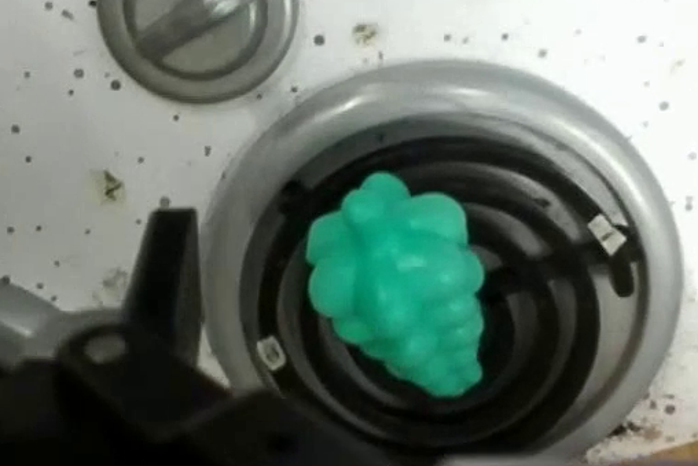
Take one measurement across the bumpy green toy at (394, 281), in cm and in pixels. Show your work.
Real size ≈ 4.6 cm
Endpoints: (392, 373), (397, 178)
Apparent size = √((397 - 392)² + (373 - 178)²) = 195 px
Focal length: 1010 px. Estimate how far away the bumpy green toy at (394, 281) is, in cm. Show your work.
Distance from the camera = focal length × real size / apparent size = 1010 × 4.6 / 195 = 23.8 cm
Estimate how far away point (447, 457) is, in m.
0.288
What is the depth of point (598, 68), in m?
0.269
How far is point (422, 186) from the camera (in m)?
0.265
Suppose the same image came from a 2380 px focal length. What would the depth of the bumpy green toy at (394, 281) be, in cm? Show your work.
Distance from the camera = focal length × real size / apparent size = 2380 × 4.6 / 195 = 56.1 cm
